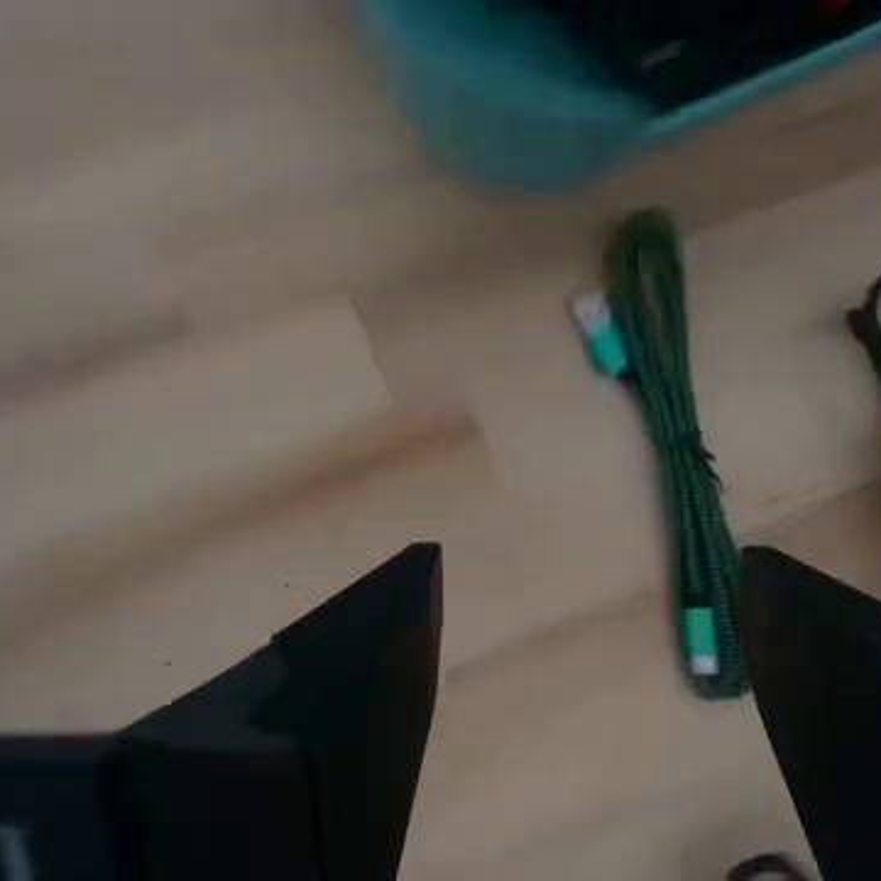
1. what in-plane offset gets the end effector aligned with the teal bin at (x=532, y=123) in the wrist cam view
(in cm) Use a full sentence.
The planar move that aligns the end effector with the teal bin is 1.0 cm to the left and 6.7 cm up.
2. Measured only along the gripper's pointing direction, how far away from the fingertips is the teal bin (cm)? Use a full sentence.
Depth-wise, along the approach, the teal bin lies in front of the fingers by 19.6 cm.
